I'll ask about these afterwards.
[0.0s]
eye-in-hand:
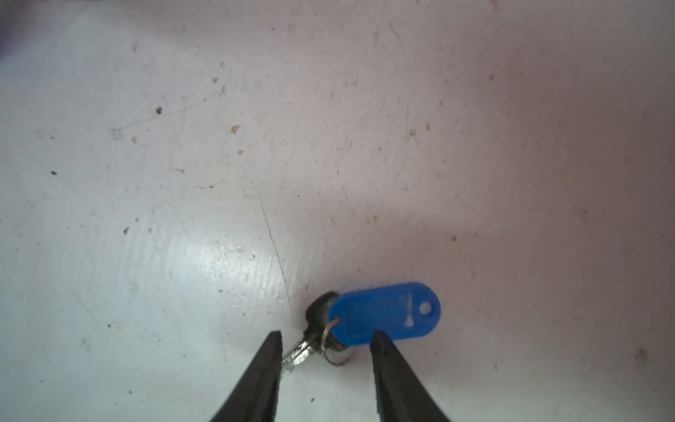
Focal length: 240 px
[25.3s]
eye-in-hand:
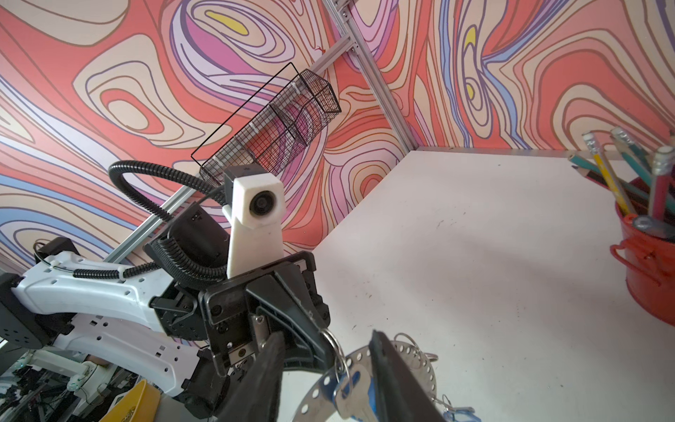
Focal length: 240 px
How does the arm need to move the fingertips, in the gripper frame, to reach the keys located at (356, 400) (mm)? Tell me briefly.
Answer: The move is 18 mm right, 50 mm down and 6 mm forward.
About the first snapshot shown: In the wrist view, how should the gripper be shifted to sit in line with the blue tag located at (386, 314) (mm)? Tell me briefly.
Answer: Just 28 mm right and 4 mm up.
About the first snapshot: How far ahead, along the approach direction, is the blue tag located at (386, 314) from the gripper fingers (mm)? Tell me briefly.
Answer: About 10 mm, forward only.
